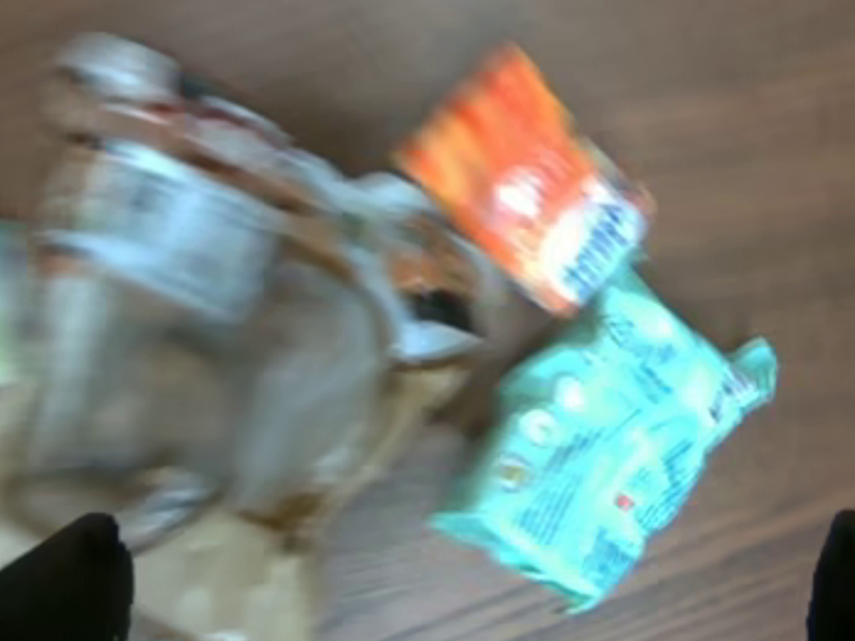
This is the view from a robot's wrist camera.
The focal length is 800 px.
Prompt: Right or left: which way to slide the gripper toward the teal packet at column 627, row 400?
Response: Right.

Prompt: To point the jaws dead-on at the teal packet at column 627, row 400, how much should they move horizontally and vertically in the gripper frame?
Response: Right by 6.8 centimetres, then down by 8.2 centimetres.

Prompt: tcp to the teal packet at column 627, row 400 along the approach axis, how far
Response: 15.3 centimetres.

